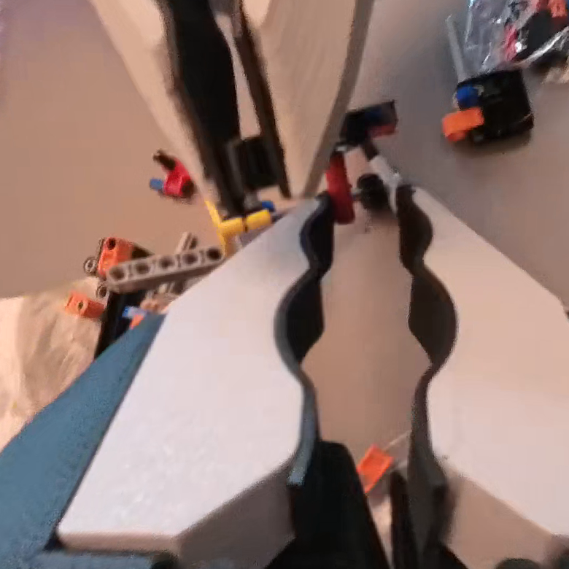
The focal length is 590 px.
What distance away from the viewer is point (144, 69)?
0.09 m

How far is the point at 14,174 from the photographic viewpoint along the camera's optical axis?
0.29 m

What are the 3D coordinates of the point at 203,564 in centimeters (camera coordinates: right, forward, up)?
(-0.8, 6.7, -3.0)

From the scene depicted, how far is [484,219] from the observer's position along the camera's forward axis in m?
0.20

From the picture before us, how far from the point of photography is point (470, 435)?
0.236 feet

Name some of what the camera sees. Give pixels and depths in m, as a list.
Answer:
- black-and-orange assembly [492, 115]: 0.201 m
- grey beam [162, 268]: 0.220 m

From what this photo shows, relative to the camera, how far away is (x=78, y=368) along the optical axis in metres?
0.24

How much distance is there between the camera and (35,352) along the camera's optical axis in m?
0.25

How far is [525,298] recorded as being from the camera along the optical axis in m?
0.09

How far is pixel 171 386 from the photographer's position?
85 mm
